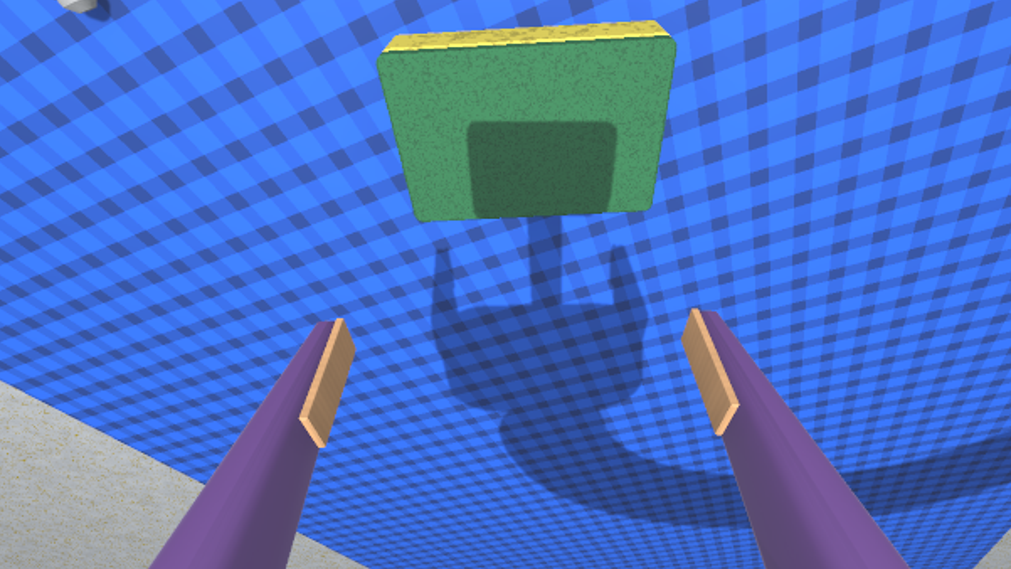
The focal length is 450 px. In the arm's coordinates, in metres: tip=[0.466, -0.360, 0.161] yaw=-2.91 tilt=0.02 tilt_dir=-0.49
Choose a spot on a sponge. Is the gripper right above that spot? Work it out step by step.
Sponge: pixel (529, 118)
Where the gripper would land: (519, 156)
Offset right in the picture ≈ 0.004 m
Offset up in the picture ≈ 0.013 m
Picture right, in the arm's axes = (cos(yaw), sin(yaw)) = (cos(-2.91), sin(-2.91)) = (-0.973, -0.230)
Picture up, in the arm's axes = (-sin(yaw), cos(yaw)) = (0.230, -0.973)
Move = offset right × picture right + offset up × picture up = 0.004 × (-0.973, -0.230) + 0.013 × (0.230, -0.973) = (-0.001, -0.014) m
Goal = tip + move = (0.466, -0.360) + (-0.001, -0.014) = (0.465, -0.374) m
Distance to move = √((-0.001)² + (-0.014)²) = 0.014 m
Lined up (within 0.02 m)? 0.014 < 0.02, so yes
